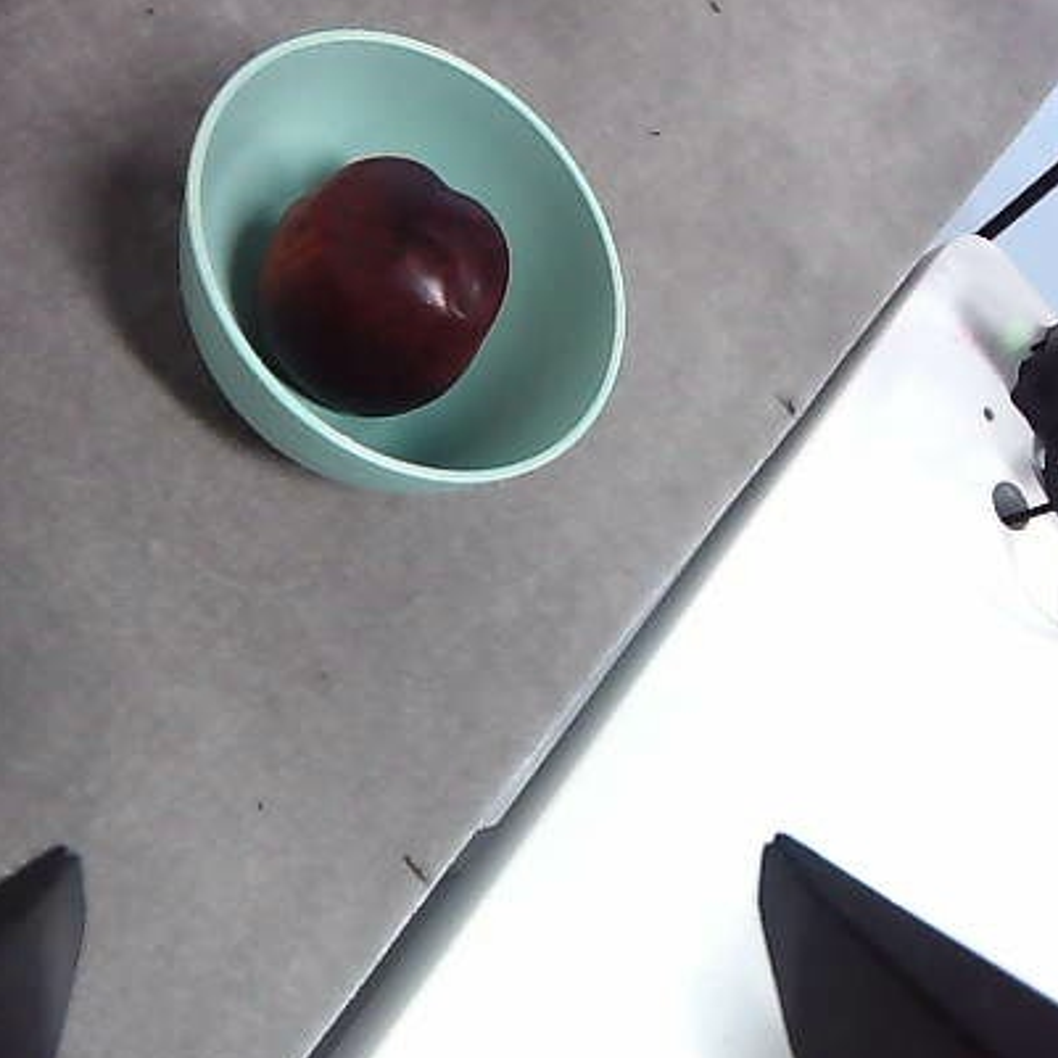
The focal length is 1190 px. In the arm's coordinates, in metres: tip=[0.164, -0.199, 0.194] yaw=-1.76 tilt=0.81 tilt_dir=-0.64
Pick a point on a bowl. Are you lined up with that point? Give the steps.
Bowl: at (251, 149)
Where the gripper would land if it went straight down: (111, 961)
Gap right in the image ≈ 0.012 m
Gap up in the image ≈ 0.199 m
Image right, in the arm's axes = (cos(yaw), sin(yaw)) = (cos(-1.76), sin(-1.76)) = (-0.188, -0.982)
Image up, in the arm's axes = (-sin(yaw), cos(yaw)) = (0.982, -0.188)
Move = gap right × image right + gap up × image up = 0.012 × (-0.188, -0.982) + 0.199 × (0.982, -0.188) = (0.193, -0.049) m
Goal = tip + move = (0.164, -0.199) + (0.193, -0.049) = (0.357, -0.248) m
Length of the move = √(0.193² + (-0.049)²) = 0.199 m
Lined up (within 0.02 m)? 0.199 ≥ 0.02, so no
